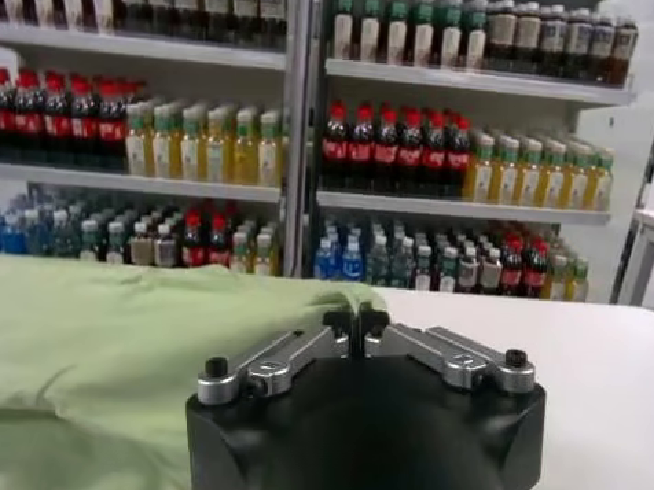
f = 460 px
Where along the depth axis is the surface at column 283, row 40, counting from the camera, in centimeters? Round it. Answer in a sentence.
From the viewpoint of this photo, the surface at column 283, row 40 is 126 cm away.

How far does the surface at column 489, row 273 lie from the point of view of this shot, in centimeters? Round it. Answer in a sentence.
From the viewpoint of this photo, the surface at column 489, row 273 is 133 cm away.

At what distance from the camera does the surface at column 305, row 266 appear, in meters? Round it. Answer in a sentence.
Along the camera's viewing axis, the surface at column 305, row 266 is 1.31 m out.

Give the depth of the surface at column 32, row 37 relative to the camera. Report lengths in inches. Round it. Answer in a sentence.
Measured from the camera, the surface at column 32, row 37 is 49 in away.

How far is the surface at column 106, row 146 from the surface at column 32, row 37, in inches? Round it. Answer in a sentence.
The distance of the surface at column 106, row 146 from the surface at column 32, row 37 is about 12 in.

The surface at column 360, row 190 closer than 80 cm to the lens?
Nope

